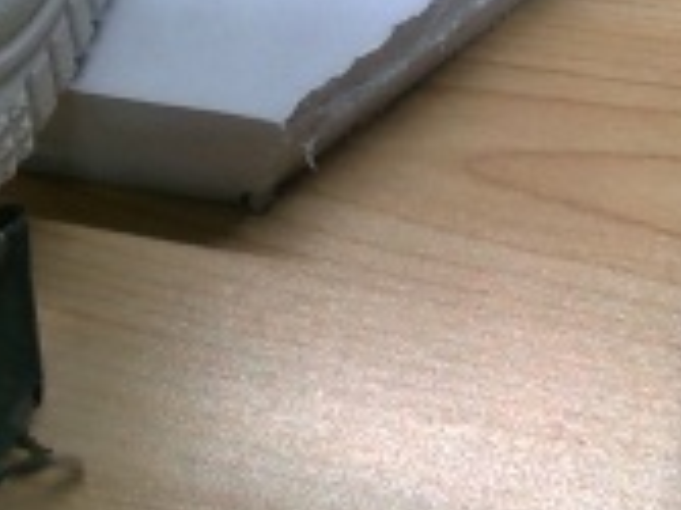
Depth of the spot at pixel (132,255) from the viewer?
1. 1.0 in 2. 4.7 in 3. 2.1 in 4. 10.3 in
2
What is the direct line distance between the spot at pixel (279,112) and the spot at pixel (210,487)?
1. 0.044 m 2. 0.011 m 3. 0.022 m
1
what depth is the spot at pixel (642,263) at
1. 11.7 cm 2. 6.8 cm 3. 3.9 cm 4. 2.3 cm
1
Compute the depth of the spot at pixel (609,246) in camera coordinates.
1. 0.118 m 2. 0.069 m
1
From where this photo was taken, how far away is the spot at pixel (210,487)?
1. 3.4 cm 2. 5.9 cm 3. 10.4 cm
3
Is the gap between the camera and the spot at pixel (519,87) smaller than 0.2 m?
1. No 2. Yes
2
